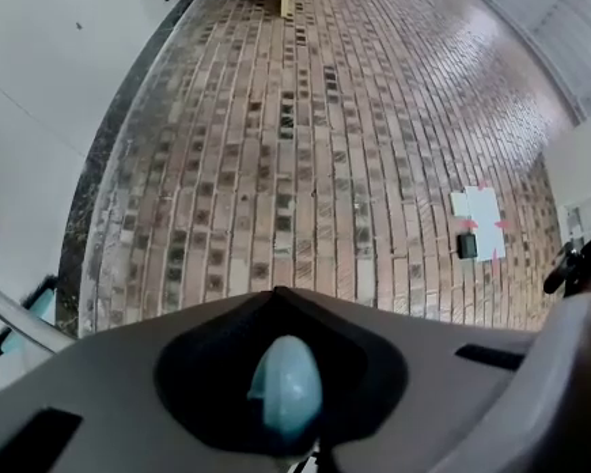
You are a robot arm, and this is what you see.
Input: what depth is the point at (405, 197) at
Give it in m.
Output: 0.629 m
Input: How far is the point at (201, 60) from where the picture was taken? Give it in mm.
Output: 597 mm
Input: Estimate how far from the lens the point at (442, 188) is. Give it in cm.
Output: 65.5 cm
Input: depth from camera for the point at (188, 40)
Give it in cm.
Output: 60.2 cm
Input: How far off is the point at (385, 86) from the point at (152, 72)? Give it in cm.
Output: 100.9 cm
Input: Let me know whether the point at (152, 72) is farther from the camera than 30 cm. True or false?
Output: True
